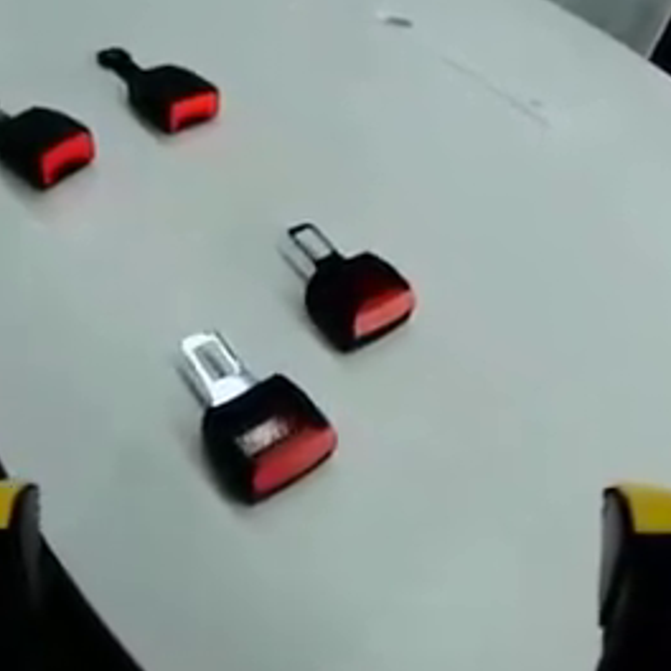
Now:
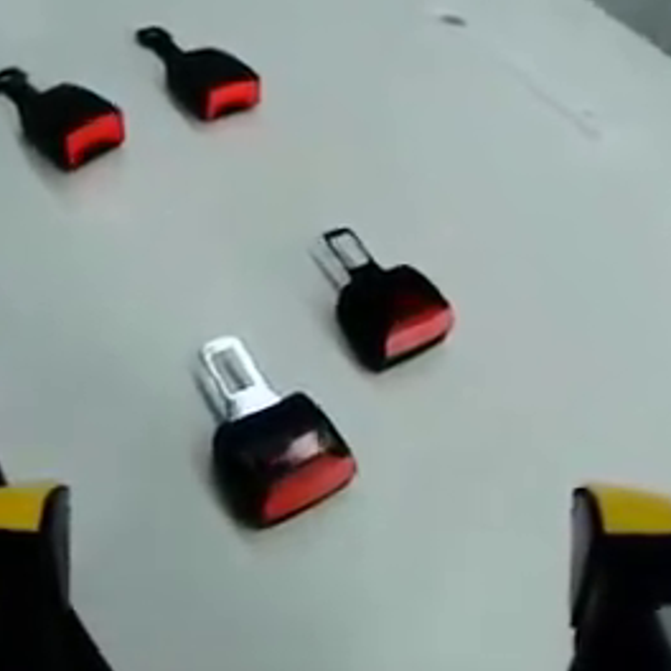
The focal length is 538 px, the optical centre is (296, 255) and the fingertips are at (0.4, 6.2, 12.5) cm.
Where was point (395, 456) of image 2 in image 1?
[372, 428]
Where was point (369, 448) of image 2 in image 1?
[347, 422]
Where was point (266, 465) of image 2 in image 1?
[253, 443]
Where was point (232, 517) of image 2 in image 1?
[224, 495]
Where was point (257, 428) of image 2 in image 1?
[242, 410]
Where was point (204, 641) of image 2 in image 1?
[210, 615]
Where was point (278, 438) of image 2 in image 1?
[261, 417]
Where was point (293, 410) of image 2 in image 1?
[273, 391]
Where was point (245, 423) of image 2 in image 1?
[229, 406]
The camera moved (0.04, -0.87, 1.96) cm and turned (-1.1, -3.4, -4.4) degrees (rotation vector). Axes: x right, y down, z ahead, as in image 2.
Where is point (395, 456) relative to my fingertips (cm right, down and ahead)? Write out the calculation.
Match in image 1: (372, 428)
Lens distortion: too large to triangulate
Depth by eye ≈ 23.8 cm
Right of the camera ≈ 4.7 cm
Down from the camera ≈ 9.5 cm
Offset = (right, down, depth) - fingertips = (4.7, 9.5, 23.8) - (0.4, 6.2, 12.5) = (4.3, 3.3, 11.3) cm
Is that point where the fingertips would close? no
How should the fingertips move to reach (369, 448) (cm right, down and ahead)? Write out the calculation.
Match in image 1: (347, 422)
Lens distortion: too large to triangulate
Depth by eye ≈ 23.9 cm
Right of the camera ≈ 3.4 cm
Down from the camera ≈ 9.1 cm
Offset = (right, down, depth) - fingertips = (3.4, 9.1, 23.9) - (0.4, 6.2, 12.5) = (3.0, 2.9, 11.4) cm
Is that point where the fingertips would close? no
